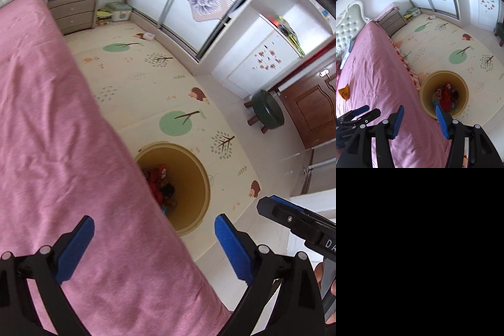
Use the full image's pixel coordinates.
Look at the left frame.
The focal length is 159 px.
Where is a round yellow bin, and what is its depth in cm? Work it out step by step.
Position in the image: (202, 181)
Opposite edges: (158, 143), (201, 221)
Apparent size = √((201 - 158)² + (221 - 143)²) = 89 px
Real size ≈ 28.5 cm
Distance = focal length · real size / apparent size = 159 · 28.5 / 89 = 50.9 cm
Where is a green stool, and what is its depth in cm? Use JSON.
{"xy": [268, 112], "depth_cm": 90.2}
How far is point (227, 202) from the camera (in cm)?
85.4
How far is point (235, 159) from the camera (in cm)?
94.1
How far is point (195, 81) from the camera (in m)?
1.007
